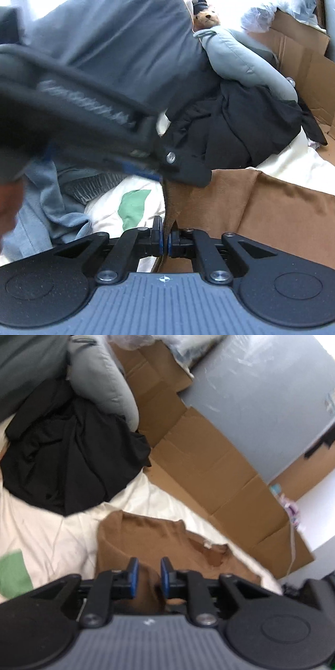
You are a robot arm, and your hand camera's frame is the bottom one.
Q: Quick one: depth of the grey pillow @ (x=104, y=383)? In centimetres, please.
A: 28
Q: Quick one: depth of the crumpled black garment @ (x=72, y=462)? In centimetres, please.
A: 27
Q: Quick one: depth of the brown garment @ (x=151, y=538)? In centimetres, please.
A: 36
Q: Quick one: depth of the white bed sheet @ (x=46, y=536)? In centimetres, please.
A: 22
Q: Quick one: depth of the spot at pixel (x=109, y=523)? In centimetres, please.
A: 28
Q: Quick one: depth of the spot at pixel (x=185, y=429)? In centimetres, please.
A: 57
